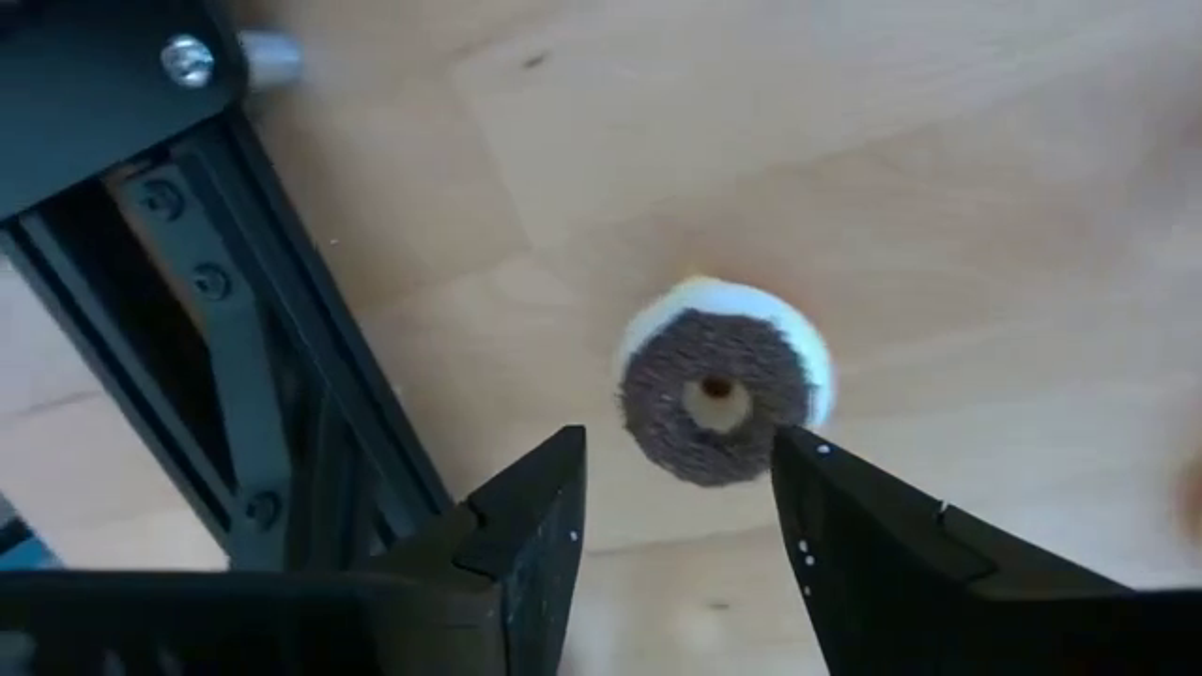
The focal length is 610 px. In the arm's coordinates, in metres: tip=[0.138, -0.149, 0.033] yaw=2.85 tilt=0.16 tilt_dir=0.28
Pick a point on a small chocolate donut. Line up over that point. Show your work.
Small chocolate donut: pixel (716, 382)
Going straight down, the gripper lands at: (669, 375)
Error right in the picture: about 0.011 m
Error up in the picture: about -0.001 m
Picture right, in the arm's axes = (cos(yaw), sin(yaw)) = (cos(2.85), sin(2.85)) = (-0.958, 0.287)
Picture up, in the arm's axes = (-sin(yaw), cos(yaw)) = (-0.287, -0.958)
Move = error right * picture right + error up * picture up = 0.011 * (-0.958, 0.287) + (-0.001) * (-0.287, -0.958) = (-0.010, 0.004) m
Goal = tip + move = (0.138, -0.149) + (-0.010, 0.004) = (0.128, -0.145) m
Length of the move = sqrt((-0.010)^2 + 0.004^2) = 0.011 m
Lined up already (within 0.02 m)? 0.011 < 0.02, so yes
